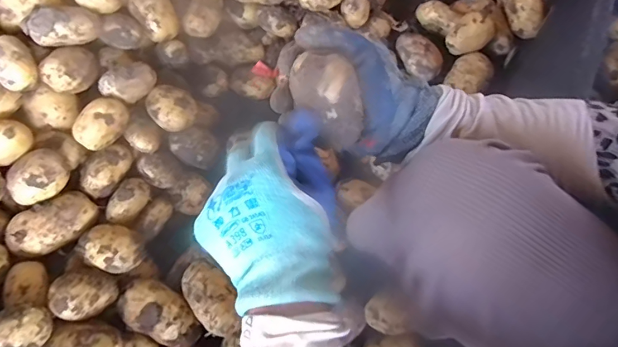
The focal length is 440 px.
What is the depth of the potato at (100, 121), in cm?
71.8
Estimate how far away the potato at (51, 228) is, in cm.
68.8
